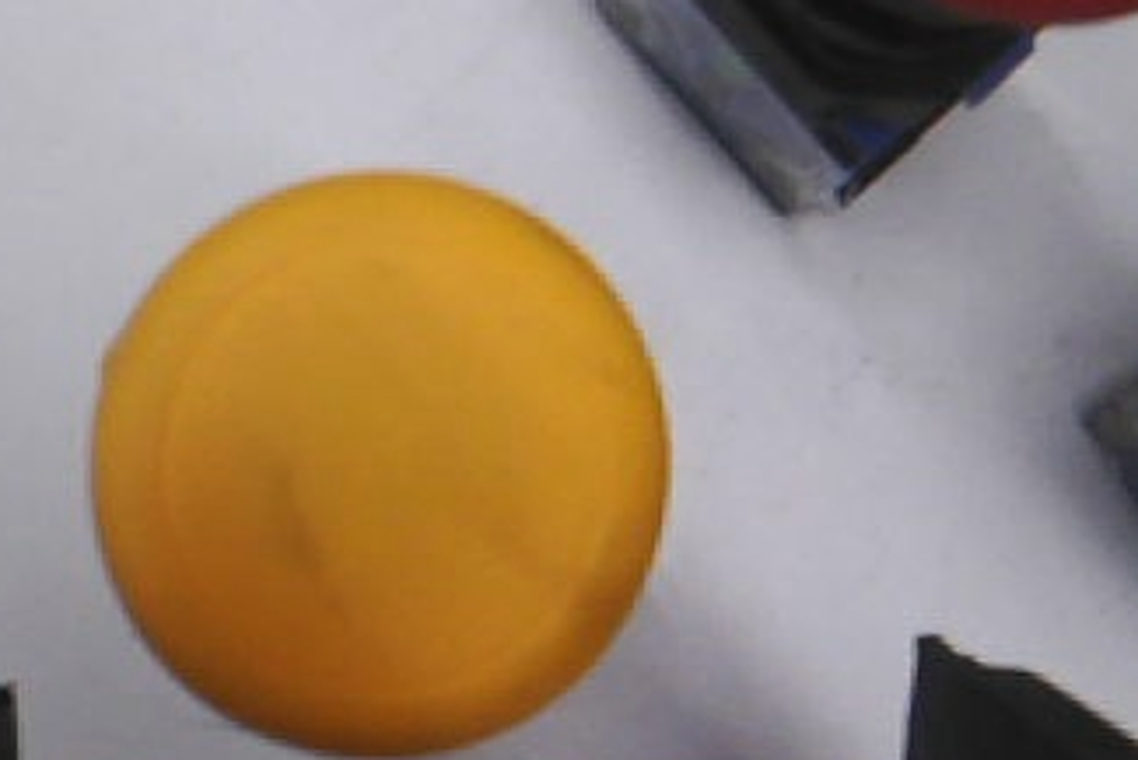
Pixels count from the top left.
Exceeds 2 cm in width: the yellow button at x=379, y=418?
Yes.

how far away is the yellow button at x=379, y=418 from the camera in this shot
0.111 m.

